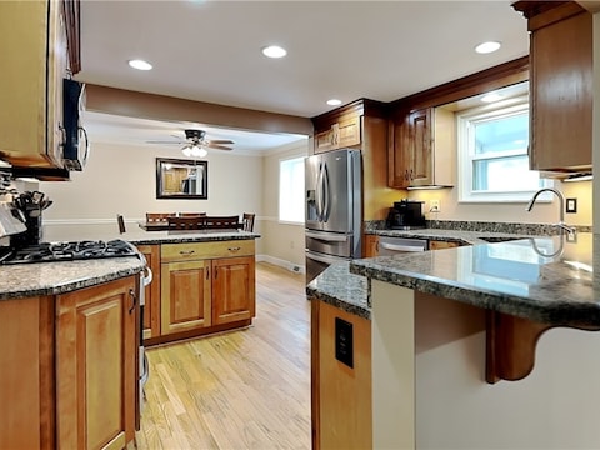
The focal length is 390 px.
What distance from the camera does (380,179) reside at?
436 centimetres

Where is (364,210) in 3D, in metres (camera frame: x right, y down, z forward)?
(0.71, -0.16, 4.25)

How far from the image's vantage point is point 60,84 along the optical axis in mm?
1715

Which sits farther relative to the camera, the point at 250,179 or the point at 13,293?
the point at 250,179

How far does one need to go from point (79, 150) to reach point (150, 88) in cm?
208

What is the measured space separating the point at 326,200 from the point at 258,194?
3.86 metres

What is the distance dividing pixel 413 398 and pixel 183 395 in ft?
6.53

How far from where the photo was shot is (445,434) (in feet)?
2.76

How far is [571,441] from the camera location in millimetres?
1242

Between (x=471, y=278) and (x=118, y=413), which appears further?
(x=118, y=413)

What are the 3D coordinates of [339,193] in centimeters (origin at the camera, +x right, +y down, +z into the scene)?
(44, -35, 429)

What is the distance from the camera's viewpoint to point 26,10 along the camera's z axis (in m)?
1.42

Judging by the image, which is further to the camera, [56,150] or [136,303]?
[136,303]

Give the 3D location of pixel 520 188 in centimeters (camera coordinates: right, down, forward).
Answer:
(199, -33, 338)

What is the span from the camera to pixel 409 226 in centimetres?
424

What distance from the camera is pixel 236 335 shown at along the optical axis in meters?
3.49

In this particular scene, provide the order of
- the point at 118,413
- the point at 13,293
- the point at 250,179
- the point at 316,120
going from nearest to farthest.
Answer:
the point at 13,293, the point at 118,413, the point at 316,120, the point at 250,179

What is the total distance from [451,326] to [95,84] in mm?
3970

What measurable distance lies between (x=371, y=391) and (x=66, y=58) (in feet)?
7.16

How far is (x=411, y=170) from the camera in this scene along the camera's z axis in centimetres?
409

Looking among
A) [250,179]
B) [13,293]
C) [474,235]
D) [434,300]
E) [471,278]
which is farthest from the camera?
[250,179]

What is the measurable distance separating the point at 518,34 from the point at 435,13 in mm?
690

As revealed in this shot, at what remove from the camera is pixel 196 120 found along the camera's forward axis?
4274mm
